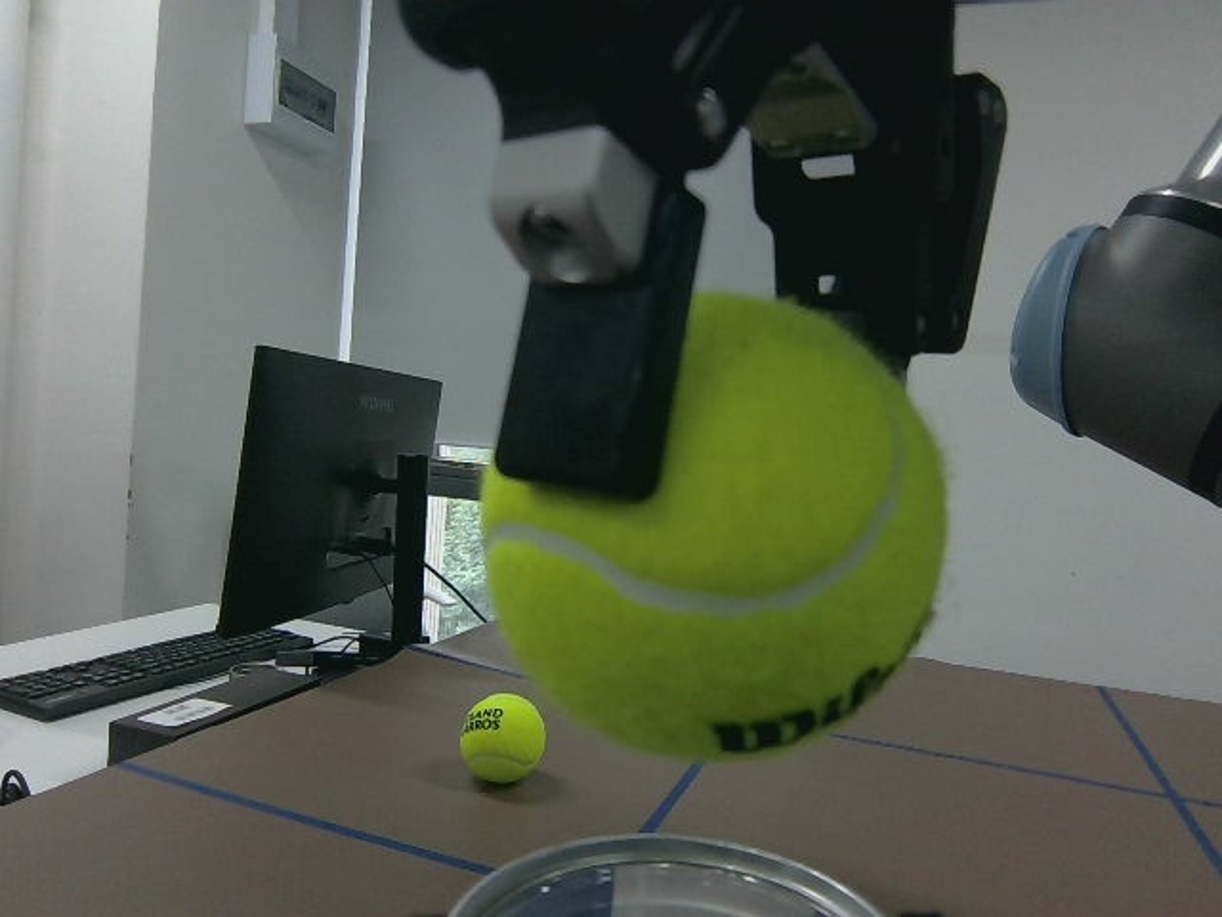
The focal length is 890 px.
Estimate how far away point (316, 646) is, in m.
1.38
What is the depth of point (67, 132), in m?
2.14
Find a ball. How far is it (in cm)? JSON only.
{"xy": [715, 619], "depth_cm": 10.9}
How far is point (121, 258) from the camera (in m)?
2.11
